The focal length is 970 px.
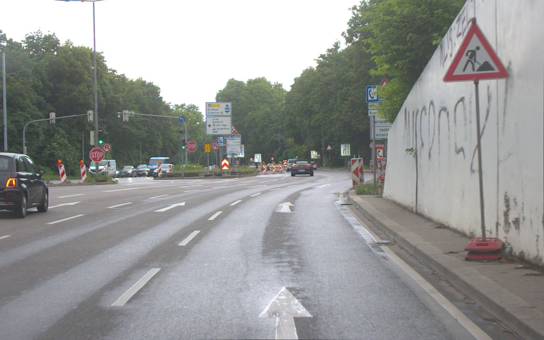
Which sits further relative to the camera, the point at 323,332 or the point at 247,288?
the point at 247,288

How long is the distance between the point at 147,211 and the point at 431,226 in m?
8.91

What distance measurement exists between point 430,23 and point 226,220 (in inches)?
236

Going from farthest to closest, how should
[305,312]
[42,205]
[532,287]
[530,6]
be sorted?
[42,205] → [530,6] → [532,287] → [305,312]

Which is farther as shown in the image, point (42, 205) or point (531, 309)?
point (42, 205)

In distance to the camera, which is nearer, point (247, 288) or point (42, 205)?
point (247, 288)

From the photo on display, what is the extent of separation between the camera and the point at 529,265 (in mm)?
11425

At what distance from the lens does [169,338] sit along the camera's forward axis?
26.0 feet

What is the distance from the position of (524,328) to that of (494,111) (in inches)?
247

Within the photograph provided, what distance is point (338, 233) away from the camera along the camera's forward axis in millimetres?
18069

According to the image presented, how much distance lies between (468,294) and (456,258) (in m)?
2.28

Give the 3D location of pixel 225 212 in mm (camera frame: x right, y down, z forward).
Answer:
(-1093, 1123, 23840)

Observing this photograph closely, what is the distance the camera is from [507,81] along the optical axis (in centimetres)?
1204

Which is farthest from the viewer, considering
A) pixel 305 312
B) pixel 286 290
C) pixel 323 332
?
pixel 286 290

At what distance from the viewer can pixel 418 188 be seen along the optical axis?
870 inches

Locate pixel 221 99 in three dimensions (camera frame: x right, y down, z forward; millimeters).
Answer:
(-3953, -5402, 78800)

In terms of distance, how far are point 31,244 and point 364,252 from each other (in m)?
5.43

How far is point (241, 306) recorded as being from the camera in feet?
31.2

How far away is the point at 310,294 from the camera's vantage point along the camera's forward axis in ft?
33.4

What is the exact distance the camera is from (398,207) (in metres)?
23.4

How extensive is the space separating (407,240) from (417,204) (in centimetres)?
655

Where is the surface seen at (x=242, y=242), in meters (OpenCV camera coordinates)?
(-0.46, 1.25, 16.09)

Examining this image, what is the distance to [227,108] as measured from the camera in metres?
78.8
